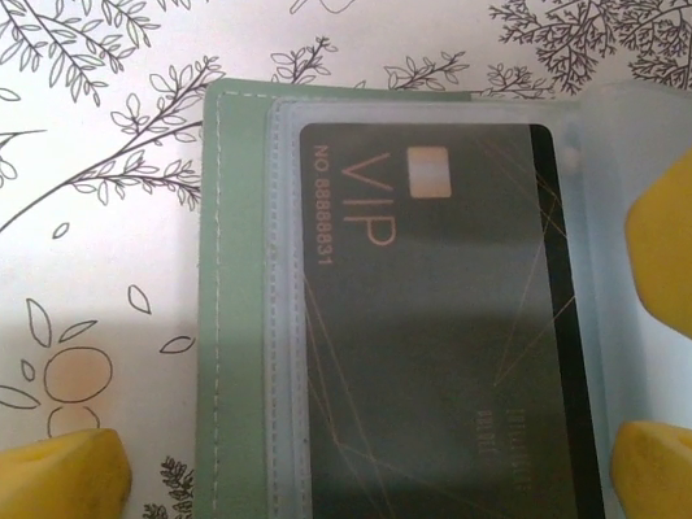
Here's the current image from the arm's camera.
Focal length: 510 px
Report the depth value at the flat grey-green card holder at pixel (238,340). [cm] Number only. 9
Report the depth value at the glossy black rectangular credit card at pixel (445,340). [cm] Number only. 10
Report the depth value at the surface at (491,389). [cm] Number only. 9
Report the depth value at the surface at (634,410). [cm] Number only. 10
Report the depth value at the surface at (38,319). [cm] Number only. 10
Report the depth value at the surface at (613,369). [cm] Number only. 10
